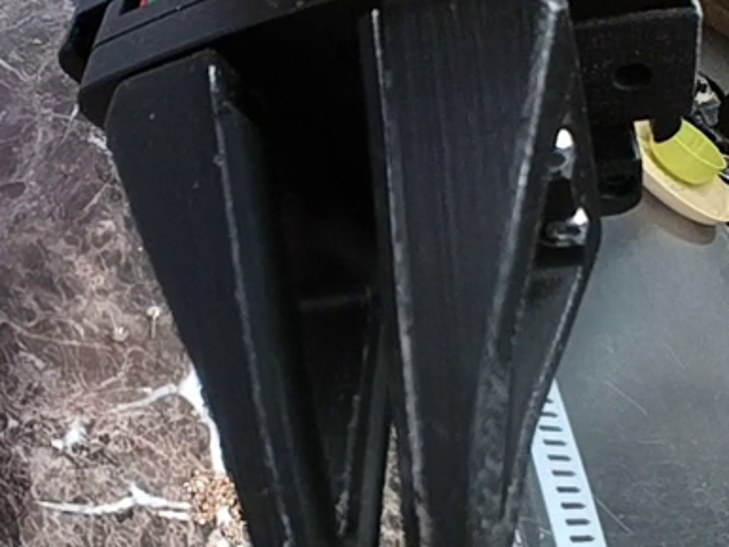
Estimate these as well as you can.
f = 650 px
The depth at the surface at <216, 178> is 0.08 m.
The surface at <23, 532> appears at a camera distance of 0.24 m.
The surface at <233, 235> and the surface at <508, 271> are 0.03 m apart.
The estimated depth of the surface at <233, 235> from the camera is 0.08 m.
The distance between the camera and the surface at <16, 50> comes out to 0.46 m.
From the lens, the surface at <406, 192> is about 0.07 m away.
